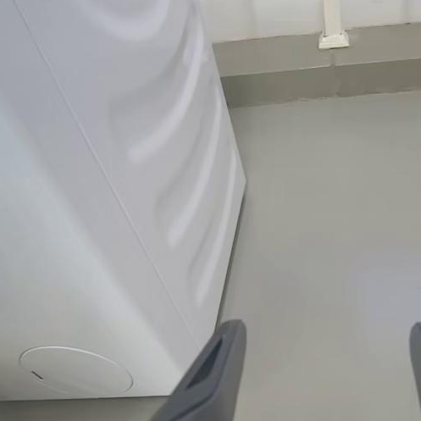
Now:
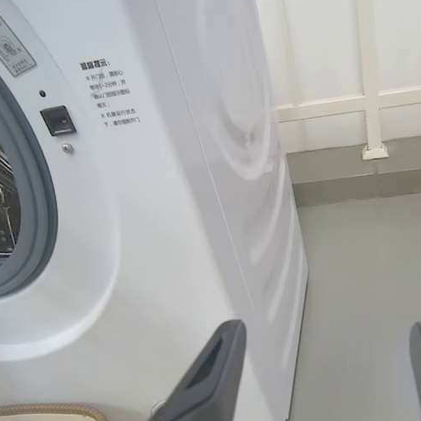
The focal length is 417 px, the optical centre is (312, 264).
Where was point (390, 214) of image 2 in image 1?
[347, 118]
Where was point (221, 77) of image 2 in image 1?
out of view
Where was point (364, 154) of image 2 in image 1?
[320, 42]
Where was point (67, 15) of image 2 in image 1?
out of view
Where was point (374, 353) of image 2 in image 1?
[317, 282]
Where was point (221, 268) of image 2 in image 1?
[58, 165]
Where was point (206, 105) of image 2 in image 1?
out of view
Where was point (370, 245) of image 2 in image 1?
[322, 153]
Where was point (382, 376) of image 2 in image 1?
[324, 310]
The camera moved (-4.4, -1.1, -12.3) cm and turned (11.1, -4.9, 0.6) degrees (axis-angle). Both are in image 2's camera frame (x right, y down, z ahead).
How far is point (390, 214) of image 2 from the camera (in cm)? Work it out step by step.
Same point in image 1: (347, 118)
Lens distortion: small
Without the rotation = (347, 118) rotated by (-11.1, 4.9, -0.6) degrees = (380, 202)
Disparity in y = 202 - 214 = -12 px
Pixels from centre = 202 - 264 = -62 px
Depth = (focal length * move down - pixels from centre * move ahead) / disparity = (417 * (-1.1) - (-62) * (-12.3)) / (-12) = (-458.7 - 762.6) / (-12) = -1221.3 / (-12) = 101.8 cm
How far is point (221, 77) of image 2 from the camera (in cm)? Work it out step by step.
Same point in image 1: out of view, so can't triangulate
Depth ~ 40.0 cm
